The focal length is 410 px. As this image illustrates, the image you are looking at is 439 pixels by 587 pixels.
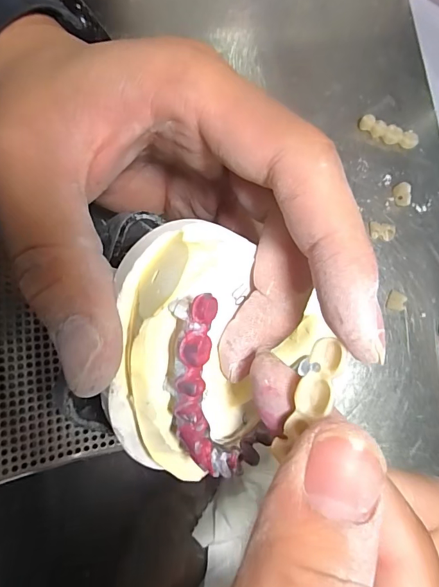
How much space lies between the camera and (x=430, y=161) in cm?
22.1

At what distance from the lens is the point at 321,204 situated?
89 millimetres

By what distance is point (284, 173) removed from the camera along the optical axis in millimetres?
92

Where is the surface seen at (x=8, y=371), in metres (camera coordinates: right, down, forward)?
(-0.086, 0.030, 0.175)

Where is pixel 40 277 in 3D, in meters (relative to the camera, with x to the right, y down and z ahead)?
(-0.041, -0.004, 0.095)

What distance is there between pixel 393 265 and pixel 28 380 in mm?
181

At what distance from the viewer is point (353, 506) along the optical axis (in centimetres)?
8.1

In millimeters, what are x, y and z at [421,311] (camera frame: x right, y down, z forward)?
(104, 8, 212)

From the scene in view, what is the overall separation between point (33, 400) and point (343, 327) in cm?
14.3

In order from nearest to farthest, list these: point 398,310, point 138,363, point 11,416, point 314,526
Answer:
point 314,526
point 138,363
point 11,416
point 398,310

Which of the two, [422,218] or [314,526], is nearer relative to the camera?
[314,526]

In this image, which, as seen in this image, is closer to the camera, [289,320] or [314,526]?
[314,526]

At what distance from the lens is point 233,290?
0.120 m

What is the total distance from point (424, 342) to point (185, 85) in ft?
0.571

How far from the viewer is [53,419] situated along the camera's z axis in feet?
0.601

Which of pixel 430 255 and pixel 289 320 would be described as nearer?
pixel 289 320

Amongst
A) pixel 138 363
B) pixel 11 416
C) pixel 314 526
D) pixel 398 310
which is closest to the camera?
pixel 314 526

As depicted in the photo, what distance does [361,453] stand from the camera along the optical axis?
0.081 meters

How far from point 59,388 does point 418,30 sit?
10.74 inches

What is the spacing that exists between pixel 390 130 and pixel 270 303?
0.158 metres

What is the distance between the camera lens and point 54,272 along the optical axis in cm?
9.5

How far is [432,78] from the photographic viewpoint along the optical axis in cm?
22.6

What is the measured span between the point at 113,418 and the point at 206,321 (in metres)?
0.036
